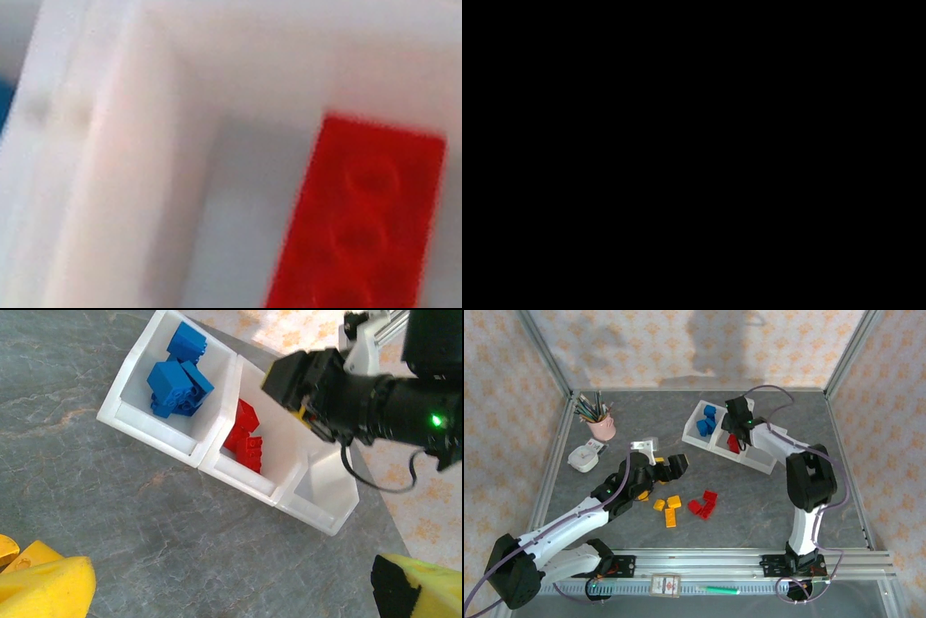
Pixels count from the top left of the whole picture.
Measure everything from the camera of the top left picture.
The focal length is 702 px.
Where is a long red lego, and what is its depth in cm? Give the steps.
Position in the image: (353, 285)
Endpoints: (286, 236), (422, 262)
Apparent size = √((422 - 286)² + (262 - 236)²) = 138 px
True size ≈ 3.0 cm
Depth = focal length × true size / apparent size = 702 × 3.0 / 138 = 15.3 cm
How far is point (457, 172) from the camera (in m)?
0.188
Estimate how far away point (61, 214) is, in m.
0.129
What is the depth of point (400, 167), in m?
0.162
